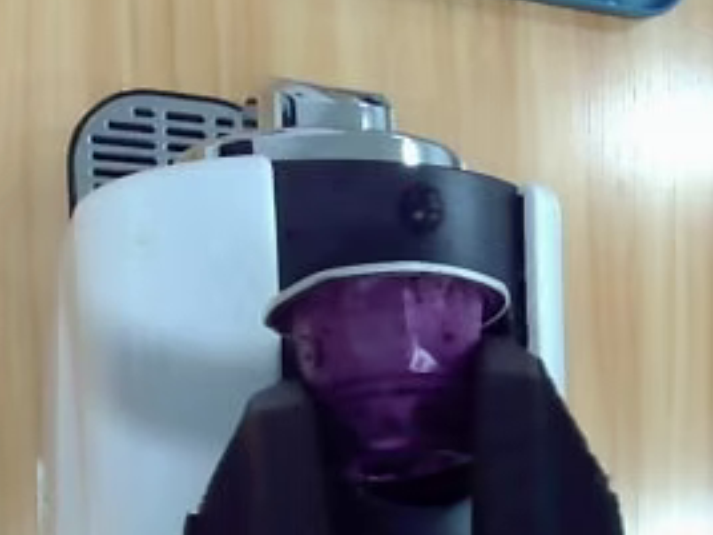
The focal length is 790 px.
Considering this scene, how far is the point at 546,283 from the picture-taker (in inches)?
6.15

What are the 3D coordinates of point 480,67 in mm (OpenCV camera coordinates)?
(62, -97, 412)

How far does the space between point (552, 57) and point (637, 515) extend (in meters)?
0.251

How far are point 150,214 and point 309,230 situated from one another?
0.028 meters

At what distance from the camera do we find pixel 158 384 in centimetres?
13.7

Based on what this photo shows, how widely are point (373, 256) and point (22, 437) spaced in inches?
8.88

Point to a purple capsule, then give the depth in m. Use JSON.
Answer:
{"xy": [384, 360], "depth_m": 0.111}

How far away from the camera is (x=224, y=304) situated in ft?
0.438

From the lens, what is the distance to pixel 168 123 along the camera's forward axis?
0.320 metres

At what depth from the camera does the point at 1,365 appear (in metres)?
0.307

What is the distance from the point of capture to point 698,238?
1.510ft

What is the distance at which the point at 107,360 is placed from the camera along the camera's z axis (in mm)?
141

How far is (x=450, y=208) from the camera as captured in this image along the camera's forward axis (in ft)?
0.465

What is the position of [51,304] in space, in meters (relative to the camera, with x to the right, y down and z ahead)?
(-0.118, 0.015, 0.317)
